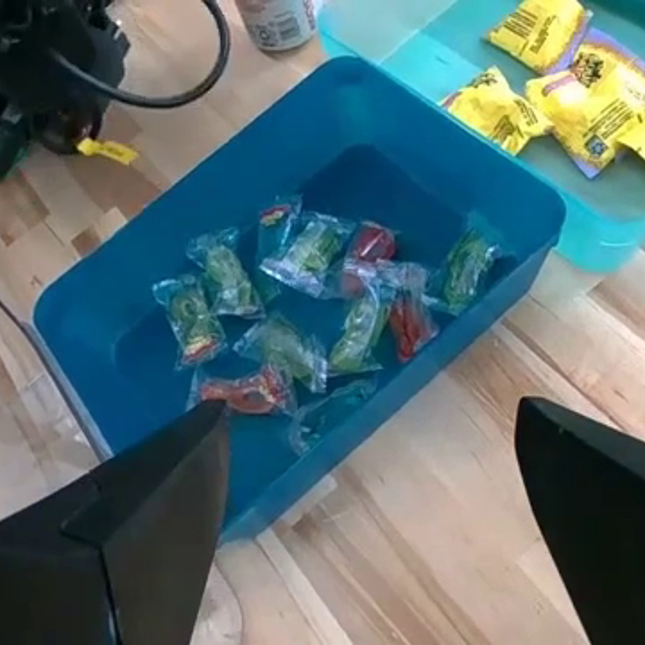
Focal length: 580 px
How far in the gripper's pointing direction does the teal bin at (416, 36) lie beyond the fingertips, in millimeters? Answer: 402 millimeters
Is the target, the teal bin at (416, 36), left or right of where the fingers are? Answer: Right
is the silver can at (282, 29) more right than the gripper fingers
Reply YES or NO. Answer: NO
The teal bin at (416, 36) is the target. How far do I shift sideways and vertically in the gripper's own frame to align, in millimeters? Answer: 58 millimeters to the right / 105 millimeters up
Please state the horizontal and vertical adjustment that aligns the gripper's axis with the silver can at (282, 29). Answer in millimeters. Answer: 46 millimeters to the left / 111 millimeters up
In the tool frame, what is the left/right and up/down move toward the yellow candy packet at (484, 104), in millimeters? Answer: 94 millimeters to the right / 56 millimeters up
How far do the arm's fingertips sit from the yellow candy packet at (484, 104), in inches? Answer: 13.1 inches
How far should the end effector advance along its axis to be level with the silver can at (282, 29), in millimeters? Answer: 406 millimeters
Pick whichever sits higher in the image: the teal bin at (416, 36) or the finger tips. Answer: The teal bin at (416, 36)
